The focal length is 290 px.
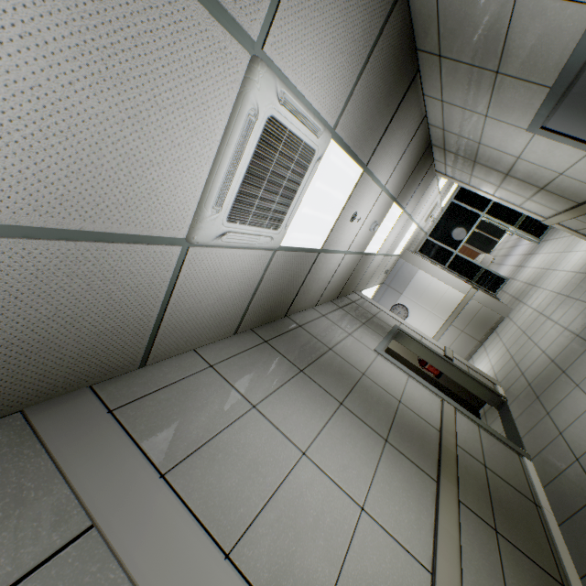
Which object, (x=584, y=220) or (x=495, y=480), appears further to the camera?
(x=584, y=220)

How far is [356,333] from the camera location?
4520 mm

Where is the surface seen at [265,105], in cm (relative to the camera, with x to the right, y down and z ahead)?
(-14, -97, 152)

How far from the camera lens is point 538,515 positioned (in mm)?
2701

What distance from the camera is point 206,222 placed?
1.68 metres

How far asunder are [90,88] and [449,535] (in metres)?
3.06

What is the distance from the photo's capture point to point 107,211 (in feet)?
4.08

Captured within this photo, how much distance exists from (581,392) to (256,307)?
13.1ft

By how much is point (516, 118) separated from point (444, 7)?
4.62 ft

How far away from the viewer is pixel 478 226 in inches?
869

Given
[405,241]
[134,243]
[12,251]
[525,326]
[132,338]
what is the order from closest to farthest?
[12,251], [134,243], [132,338], [525,326], [405,241]

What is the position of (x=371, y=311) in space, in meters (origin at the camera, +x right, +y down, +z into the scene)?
(1.59, 0.38, 5.94)

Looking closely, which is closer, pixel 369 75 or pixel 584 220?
pixel 369 75

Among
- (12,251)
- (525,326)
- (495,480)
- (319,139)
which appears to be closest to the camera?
(12,251)

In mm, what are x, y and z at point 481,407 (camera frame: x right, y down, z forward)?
(3680, 2247, 5730)

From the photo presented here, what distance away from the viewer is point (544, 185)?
13.1ft

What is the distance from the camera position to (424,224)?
899 cm

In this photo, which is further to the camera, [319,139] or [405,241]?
[405,241]

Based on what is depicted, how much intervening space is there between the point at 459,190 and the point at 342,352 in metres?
10.4

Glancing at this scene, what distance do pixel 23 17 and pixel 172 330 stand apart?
1.63m

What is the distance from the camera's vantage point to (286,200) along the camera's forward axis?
217 centimetres

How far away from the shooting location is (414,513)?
2061mm

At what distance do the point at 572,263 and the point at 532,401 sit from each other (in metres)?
3.90
